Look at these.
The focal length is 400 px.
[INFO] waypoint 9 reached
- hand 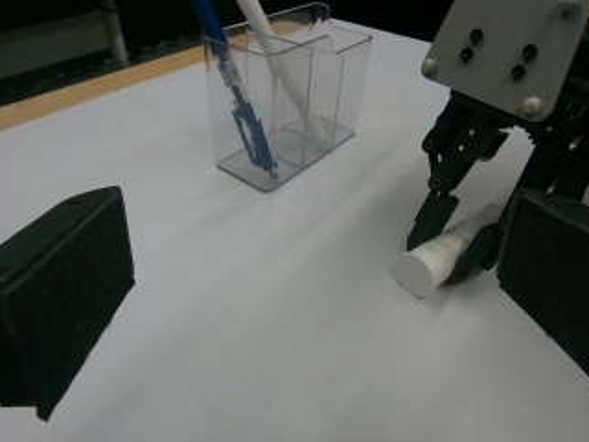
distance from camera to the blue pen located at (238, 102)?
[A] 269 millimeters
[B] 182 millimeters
[A] 269 millimeters

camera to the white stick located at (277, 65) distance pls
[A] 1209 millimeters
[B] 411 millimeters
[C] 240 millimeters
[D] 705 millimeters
[C] 240 millimeters

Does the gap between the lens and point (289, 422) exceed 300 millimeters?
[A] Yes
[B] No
[B] No

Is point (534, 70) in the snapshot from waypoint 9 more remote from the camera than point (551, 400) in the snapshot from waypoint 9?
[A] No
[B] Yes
[A] No

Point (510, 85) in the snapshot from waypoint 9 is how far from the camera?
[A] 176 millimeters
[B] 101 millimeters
[A] 176 millimeters

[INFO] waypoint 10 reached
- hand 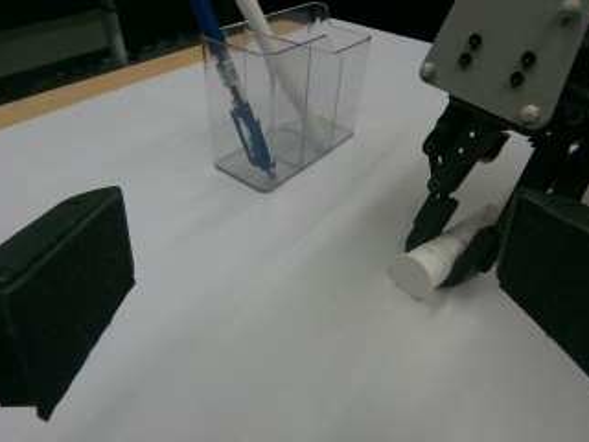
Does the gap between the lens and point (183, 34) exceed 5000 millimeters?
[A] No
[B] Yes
[A] No

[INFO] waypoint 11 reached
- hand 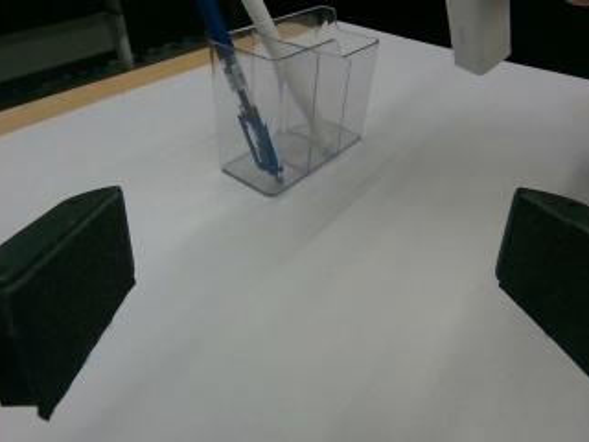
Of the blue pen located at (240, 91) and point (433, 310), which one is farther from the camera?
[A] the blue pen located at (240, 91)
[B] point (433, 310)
[A] the blue pen located at (240, 91)

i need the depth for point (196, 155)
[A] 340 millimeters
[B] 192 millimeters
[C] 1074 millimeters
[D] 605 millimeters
[A] 340 millimeters

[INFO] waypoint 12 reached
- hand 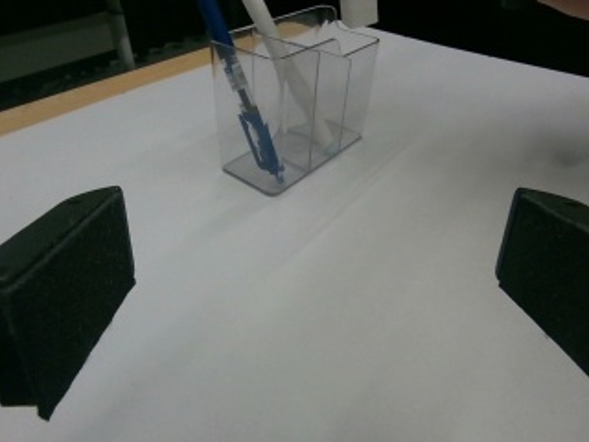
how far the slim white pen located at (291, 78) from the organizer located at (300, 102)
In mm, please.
23 millimeters

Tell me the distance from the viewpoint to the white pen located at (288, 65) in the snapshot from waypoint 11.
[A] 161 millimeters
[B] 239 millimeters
[B] 239 millimeters

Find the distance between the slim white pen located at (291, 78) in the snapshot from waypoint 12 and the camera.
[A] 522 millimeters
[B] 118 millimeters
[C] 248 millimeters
[C] 248 millimeters

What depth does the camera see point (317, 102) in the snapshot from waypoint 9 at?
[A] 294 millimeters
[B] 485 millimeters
[A] 294 millimeters

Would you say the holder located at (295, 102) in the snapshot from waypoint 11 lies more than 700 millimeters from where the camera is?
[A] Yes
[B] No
[B] No

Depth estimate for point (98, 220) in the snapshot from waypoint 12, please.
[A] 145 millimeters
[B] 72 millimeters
[B] 72 millimeters

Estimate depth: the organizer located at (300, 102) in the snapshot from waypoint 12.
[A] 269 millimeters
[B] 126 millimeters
[A] 269 millimeters

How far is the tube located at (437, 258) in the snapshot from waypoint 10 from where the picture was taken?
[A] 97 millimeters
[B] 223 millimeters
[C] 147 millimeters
[B] 223 millimeters

